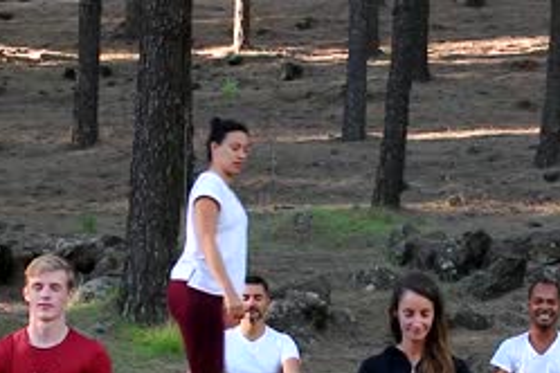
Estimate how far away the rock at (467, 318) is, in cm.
1565.6
